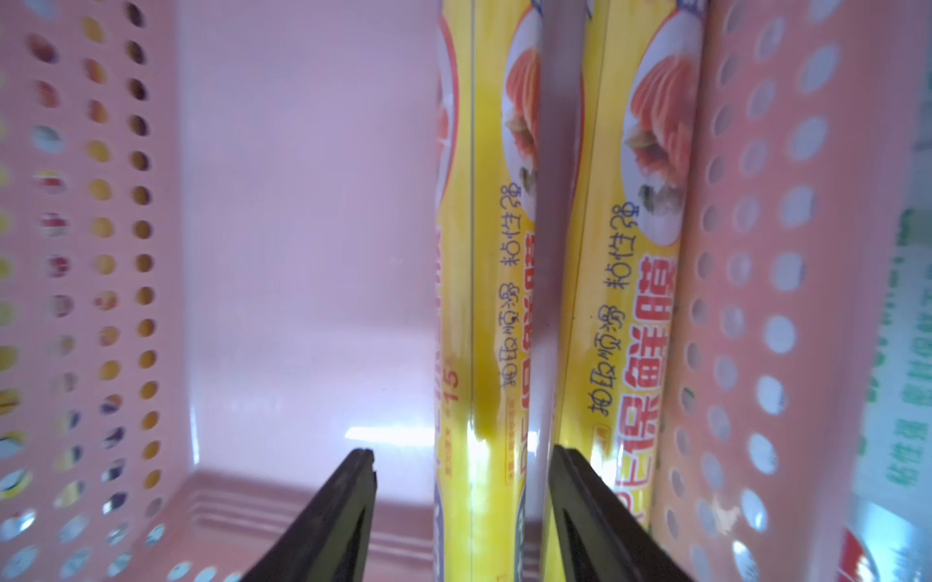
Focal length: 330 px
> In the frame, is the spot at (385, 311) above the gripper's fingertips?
Yes.
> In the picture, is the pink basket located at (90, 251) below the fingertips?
No.
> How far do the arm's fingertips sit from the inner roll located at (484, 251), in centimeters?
6.4 cm.
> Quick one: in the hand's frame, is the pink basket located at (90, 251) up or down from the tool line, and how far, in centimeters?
3.8 cm up.
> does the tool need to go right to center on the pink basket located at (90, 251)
No.
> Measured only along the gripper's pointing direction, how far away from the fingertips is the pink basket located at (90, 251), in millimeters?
66 mm.
